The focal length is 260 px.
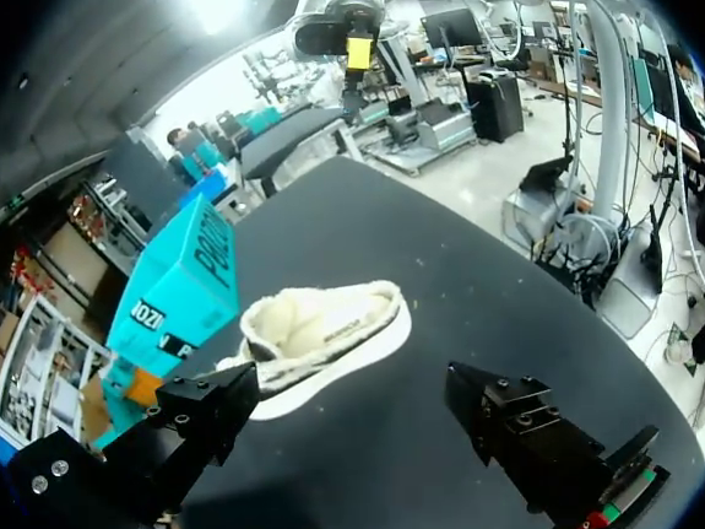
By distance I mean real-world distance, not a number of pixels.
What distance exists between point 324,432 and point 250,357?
0.120 metres

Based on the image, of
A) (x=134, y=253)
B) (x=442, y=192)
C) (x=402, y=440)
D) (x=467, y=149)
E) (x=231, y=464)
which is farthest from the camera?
(x=134, y=253)

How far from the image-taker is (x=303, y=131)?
1307 millimetres

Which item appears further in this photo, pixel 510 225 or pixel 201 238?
pixel 510 225

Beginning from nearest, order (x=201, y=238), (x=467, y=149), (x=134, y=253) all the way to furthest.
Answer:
(x=201, y=238), (x=467, y=149), (x=134, y=253)

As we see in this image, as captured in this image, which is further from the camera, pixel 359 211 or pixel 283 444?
pixel 359 211

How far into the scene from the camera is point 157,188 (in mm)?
1301

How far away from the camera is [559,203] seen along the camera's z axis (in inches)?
30.94

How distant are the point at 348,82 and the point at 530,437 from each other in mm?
401

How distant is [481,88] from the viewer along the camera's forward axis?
153.6cm

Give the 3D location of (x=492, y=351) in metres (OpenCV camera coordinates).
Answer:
(0.148, 0.090, 0.235)

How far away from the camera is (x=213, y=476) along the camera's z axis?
0.785ft

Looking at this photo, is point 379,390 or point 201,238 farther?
point 201,238

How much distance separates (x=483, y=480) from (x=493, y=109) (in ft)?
7.526

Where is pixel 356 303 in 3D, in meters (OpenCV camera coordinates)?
(0.004, 0.047, 0.308)

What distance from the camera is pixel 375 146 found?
94.08 inches

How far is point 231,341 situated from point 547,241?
3.649 ft

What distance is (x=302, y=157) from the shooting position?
316.9 cm

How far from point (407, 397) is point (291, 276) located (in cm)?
29.7

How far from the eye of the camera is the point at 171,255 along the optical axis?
682 mm

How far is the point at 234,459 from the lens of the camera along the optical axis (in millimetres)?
254

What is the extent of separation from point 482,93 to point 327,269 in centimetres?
210.8

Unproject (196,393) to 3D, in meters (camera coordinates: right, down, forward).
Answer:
(-0.049, 0.039, 0.063)
